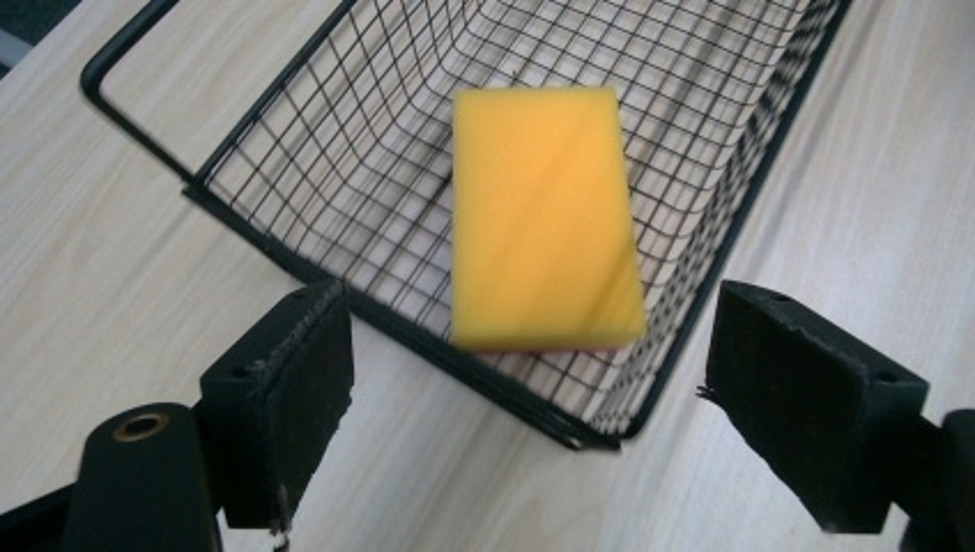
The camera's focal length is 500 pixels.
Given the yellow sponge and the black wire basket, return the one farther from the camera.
black wire basket
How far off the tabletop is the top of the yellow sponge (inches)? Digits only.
1.4
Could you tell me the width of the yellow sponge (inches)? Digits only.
2.6
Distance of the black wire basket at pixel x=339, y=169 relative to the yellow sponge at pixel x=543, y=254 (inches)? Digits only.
4.5
